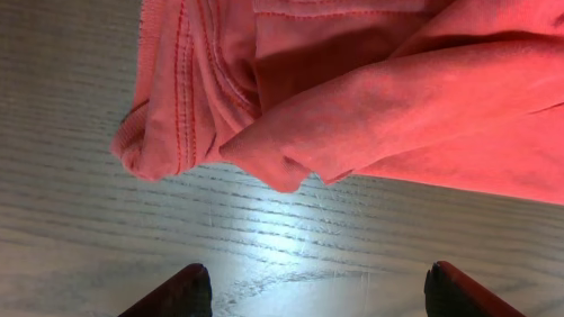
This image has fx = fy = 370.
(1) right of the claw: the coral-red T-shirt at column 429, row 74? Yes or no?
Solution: yes
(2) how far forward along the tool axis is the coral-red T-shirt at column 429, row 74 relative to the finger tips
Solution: That'd be 7.0cm.
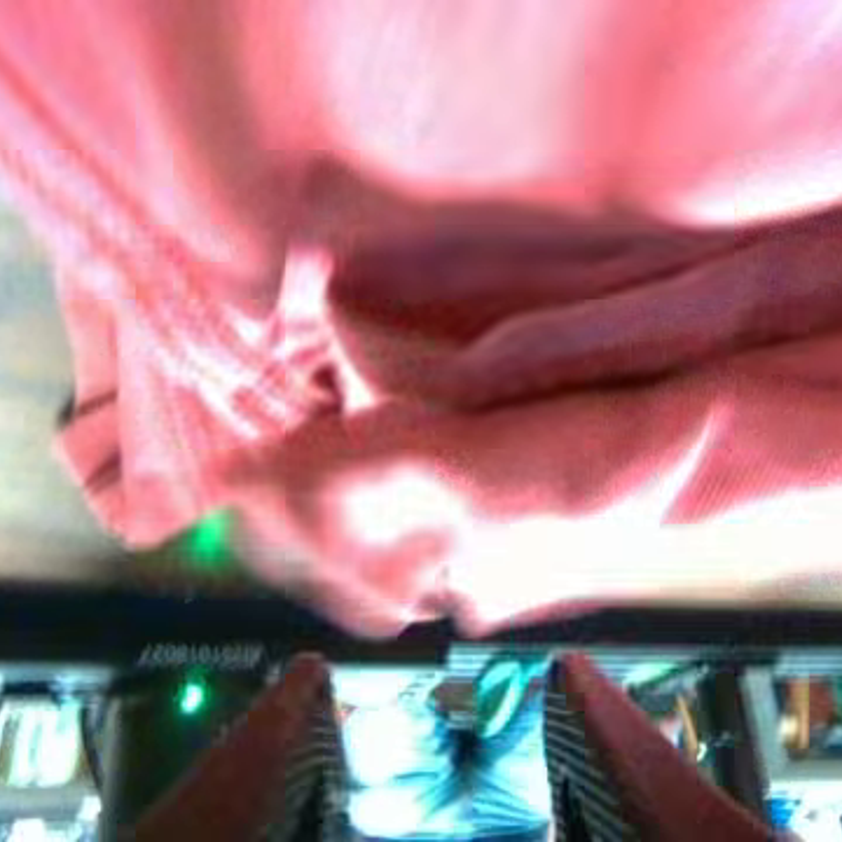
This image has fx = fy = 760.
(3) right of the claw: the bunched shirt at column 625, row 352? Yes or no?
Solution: yes
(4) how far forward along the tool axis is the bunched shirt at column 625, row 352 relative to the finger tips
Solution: That'd be 5.5cm.
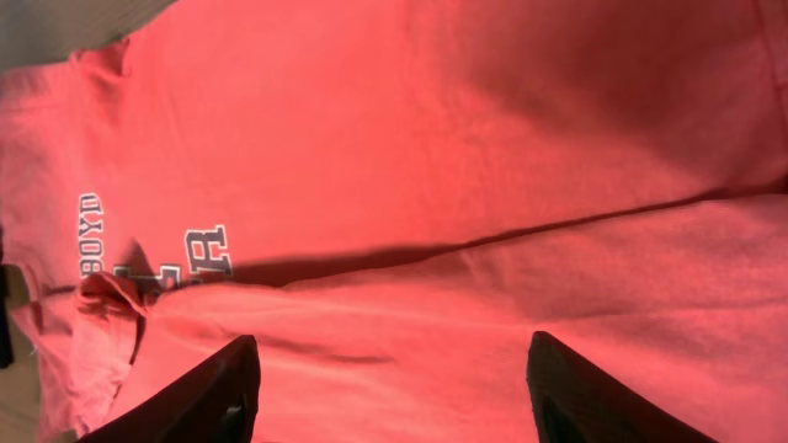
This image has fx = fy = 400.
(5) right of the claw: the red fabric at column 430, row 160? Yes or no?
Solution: yes
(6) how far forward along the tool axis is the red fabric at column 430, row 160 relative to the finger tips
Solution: That'd be 13.0cm.
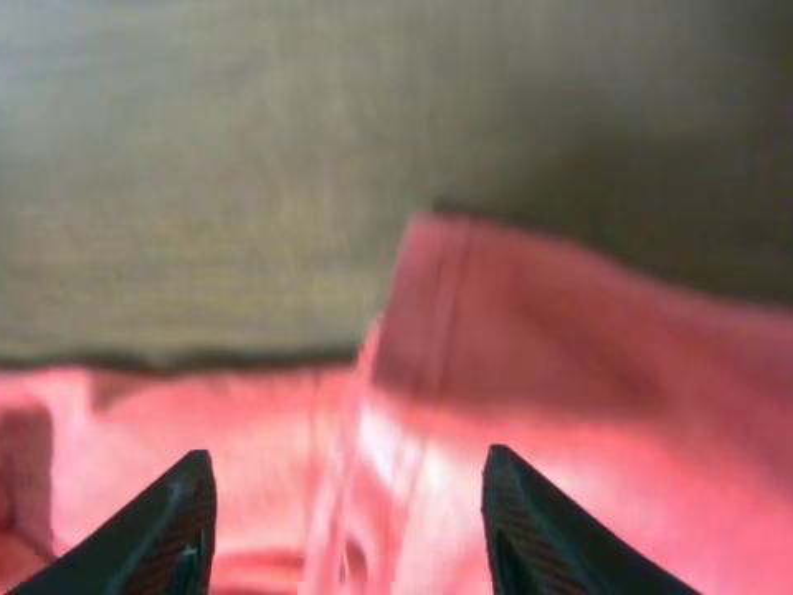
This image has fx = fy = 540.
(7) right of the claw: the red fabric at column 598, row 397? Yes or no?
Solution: yes
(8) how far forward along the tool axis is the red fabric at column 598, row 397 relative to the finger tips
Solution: That'd be 4.5cm.
